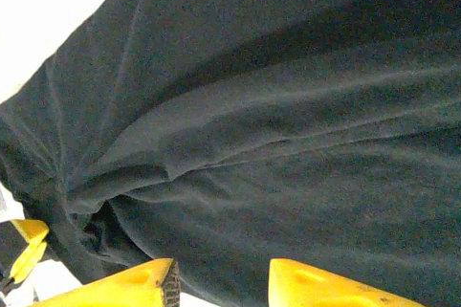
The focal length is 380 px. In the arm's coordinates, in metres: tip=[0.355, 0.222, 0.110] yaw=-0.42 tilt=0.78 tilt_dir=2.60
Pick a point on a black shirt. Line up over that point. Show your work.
Black shirt: at (316, 93)
Spot straight below the gripper: (383, 159)
Offset right in the picture ≈ -0.023 m
Offset up in the picture ≈ 0.028 m
Picture right, in the arm's axes = (cos(yaw), sin(yaw)) = (cos(-0.42), sin(-0.42)) = (0.913, -0.408)
Picture up, in the arm's axes = (-sin(yaw), cos(yaw)) = (0.408, 0.913)
Move = offset right * picture right + offset up * picture up = -0.023 * (0.913, -0.408) + 0.028 * (0.408, 0.913) = (-0.010, 0.035) m
Target = tip + move = (0.355, 0.222) + (-0.010, 0.035) = (0.345, 0.257) m
Distance to move = sqrt((-0.010)^2 + 0.035^2) = 0.036 m
Lined up to begin with (within 0.02 m)? 0.036 >= 0.02, so no
